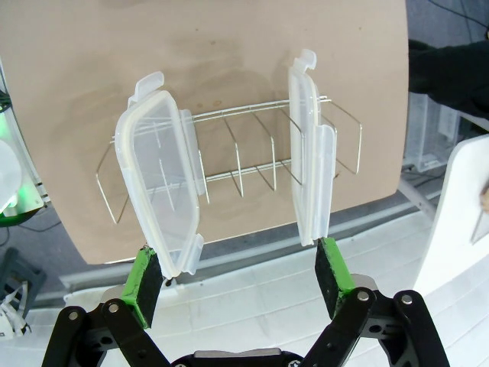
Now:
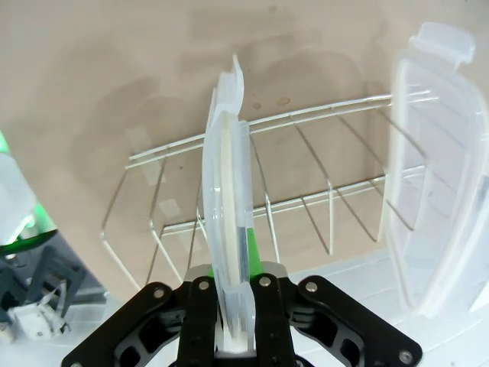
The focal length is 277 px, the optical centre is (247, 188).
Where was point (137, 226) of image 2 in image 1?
[111, 191]
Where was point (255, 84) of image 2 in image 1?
[199, 91]
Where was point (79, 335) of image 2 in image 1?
[39, 338]
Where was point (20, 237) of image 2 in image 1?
[3, 214]
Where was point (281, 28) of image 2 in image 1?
[218, 55]
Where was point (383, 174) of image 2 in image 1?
[290, 158]
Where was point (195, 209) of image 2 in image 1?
[155, 177]
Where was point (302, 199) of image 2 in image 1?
[231, 173]
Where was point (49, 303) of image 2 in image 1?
[11, 303]
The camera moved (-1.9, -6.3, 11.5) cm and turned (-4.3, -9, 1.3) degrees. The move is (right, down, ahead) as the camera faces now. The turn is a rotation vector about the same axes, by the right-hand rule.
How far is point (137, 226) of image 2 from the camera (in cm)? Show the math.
Match in image 1: (111, 191)
Lens distortion: too large to triangulate
Depth ≈ 28.8 cm
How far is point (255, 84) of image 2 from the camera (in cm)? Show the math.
Match in image 1: (199, 91)
Lens distortion: too large to triangulate
Depth ≈ 21.7 cm
